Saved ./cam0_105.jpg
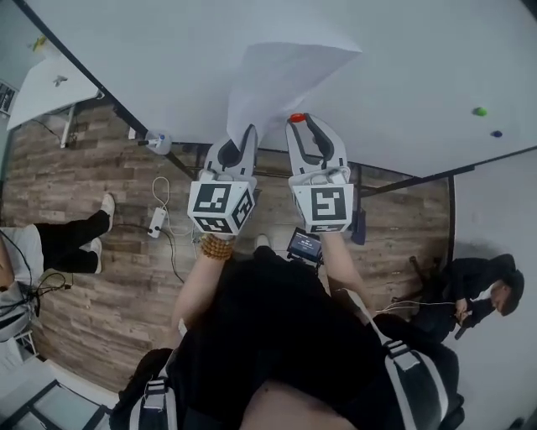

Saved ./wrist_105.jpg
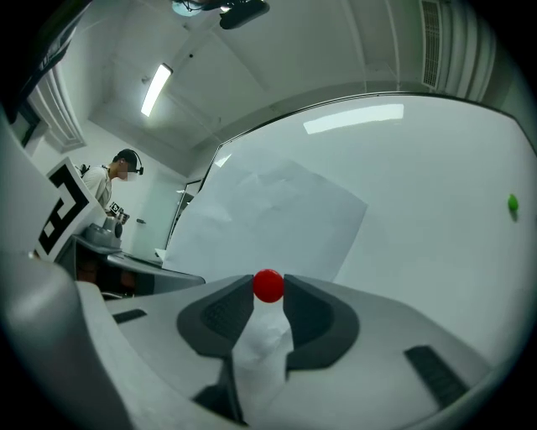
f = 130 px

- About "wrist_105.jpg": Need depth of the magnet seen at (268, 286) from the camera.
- 9 cm
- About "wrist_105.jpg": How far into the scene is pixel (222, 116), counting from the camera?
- 200 cm
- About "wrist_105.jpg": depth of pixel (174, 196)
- 282 cm
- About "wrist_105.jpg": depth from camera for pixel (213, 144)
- 282 cm
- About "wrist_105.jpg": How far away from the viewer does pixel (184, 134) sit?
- 249 cm
